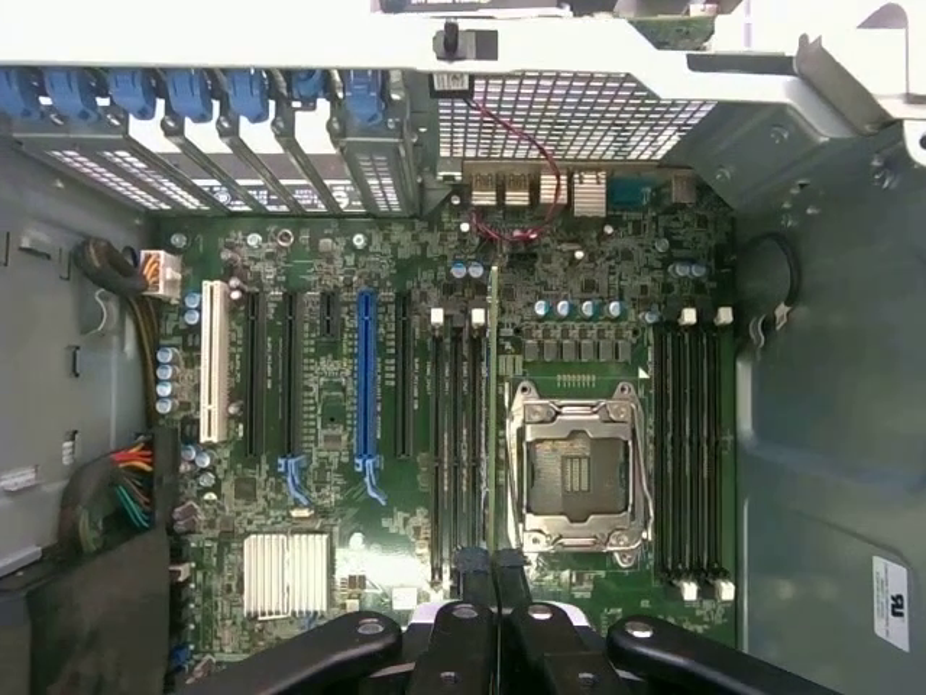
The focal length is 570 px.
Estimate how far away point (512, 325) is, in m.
0.318
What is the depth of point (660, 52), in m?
0.186
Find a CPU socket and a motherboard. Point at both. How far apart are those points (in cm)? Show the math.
CPU socket: pixel (580, 498), depth ~ 31.4 cm
Motherboard: pixel (394, 394), depth ~ 31.5 cm
Difference in the image plane ~ 11.8 cm
Depth difference = 31.5 - 31.4 = 0.1 cm
Straight-line distance = sqrt(difference in the image plane**2 + depth difference**2) = sqrt(11.8**2 + 0.1**2) = 11.8 cm
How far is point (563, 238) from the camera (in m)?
0.321
